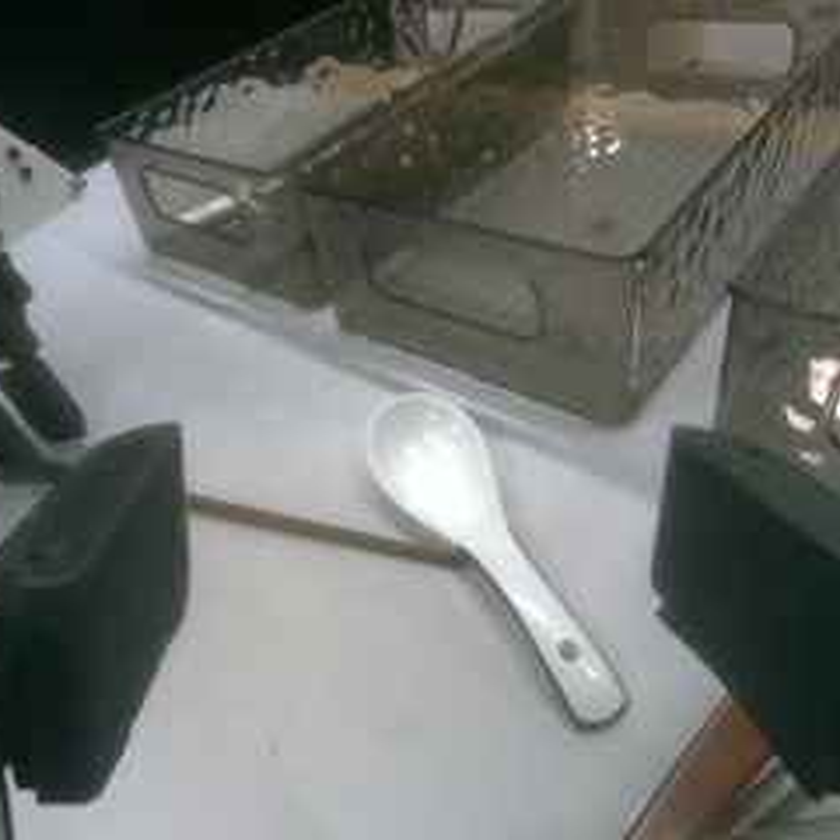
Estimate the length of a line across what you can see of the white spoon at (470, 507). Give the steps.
Real size ≈ 12.8 cm
Endpoints: (385, 405), (620, 687)
Apparent size = √((620 - 385)² + (687 - 405)²) = 367 px
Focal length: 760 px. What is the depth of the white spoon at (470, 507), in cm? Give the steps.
Distance = focal length · real size / apparent size = 760 · 12.8 / 367 = 26.5 cm
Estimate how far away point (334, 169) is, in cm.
34.8
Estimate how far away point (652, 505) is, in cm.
26.3
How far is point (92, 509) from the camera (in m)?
0.076
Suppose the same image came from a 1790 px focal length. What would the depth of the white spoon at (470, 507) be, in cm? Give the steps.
Distance = focal length · real size / apparent size = 1790 · 12.8 / 367 = 62.4 cm
